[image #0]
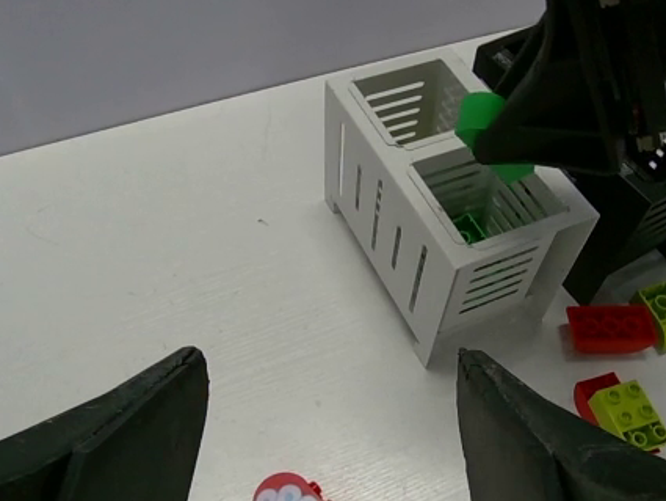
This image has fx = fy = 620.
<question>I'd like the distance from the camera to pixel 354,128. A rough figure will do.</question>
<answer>44 cm</answer>
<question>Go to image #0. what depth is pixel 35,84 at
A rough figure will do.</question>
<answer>56 cm</answer>
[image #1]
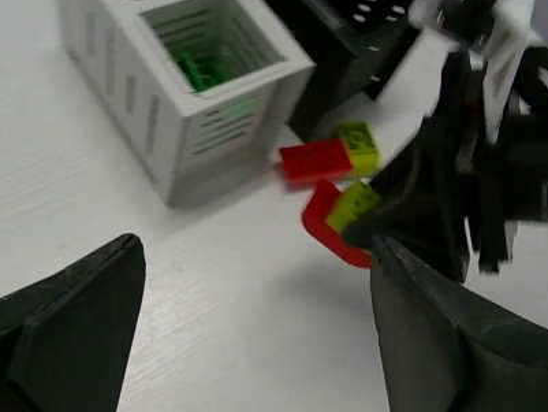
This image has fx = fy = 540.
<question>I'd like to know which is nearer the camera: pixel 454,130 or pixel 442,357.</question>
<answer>pixel 442,357</answer>
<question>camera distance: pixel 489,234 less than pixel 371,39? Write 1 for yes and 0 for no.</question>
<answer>1</answer>
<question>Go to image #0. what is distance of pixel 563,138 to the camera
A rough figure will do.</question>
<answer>30 cm</answer>
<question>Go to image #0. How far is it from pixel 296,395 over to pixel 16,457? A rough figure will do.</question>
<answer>38 cm</answer>
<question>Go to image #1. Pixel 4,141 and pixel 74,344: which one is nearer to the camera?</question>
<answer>pixel 74,344</answer>
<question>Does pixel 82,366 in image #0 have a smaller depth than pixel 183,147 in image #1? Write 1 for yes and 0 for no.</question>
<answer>0</answer>
